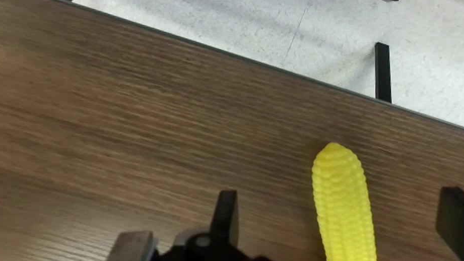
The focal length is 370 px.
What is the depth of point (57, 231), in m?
0.252
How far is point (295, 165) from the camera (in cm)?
23.8
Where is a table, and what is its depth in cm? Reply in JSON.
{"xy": [121, 121], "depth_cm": 22.8}
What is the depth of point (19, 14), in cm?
20.8
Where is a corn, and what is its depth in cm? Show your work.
Position in the image: (344, 214)
Edge pixels: (316, 217), (371, 209)
Size in pixels = sqrt((371 - 316)^2 + (217 - 209)^2) = 56 px
Real size ≈ 3.3 cm
Distance = focal length * real size / size in pixels = 370 * 3.3 / 56 = 21.8 cm
